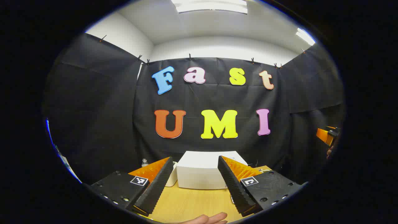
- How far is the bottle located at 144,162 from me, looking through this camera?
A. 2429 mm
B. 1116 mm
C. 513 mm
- C
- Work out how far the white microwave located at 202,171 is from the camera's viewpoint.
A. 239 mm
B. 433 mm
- B
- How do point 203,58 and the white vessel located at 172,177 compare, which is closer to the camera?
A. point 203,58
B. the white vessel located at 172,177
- B
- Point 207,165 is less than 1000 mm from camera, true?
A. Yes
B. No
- A
